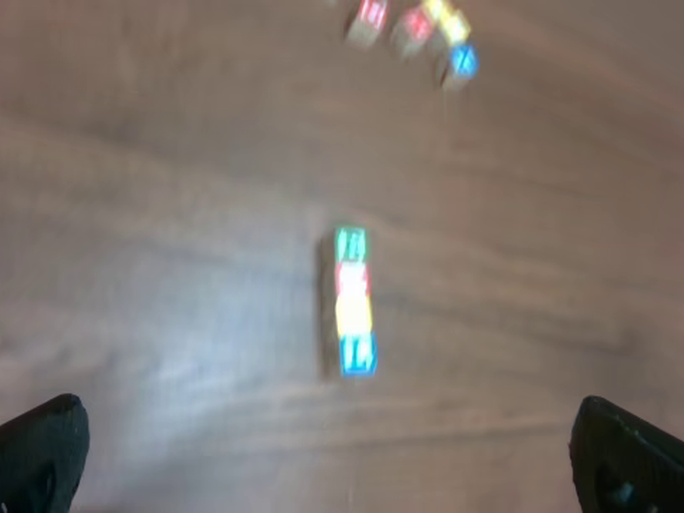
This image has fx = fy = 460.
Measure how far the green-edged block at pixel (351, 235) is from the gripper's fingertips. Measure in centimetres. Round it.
About 32 cm.
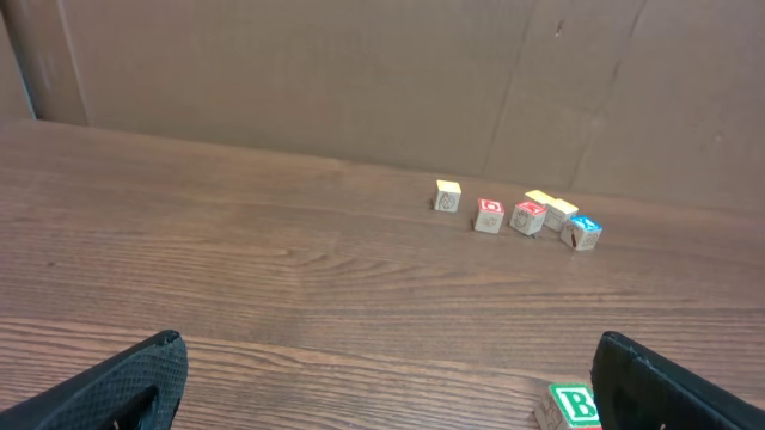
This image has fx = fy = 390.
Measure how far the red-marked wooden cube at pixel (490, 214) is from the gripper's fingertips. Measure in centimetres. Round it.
About 40 cm.
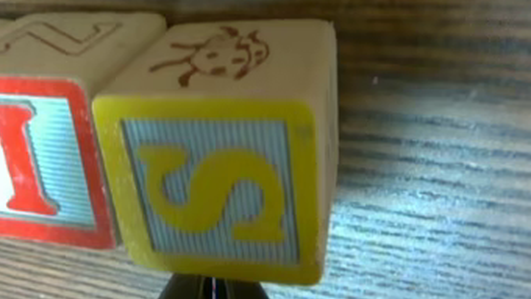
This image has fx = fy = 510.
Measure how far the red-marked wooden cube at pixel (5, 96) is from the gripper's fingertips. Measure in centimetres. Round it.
About 5 cm.
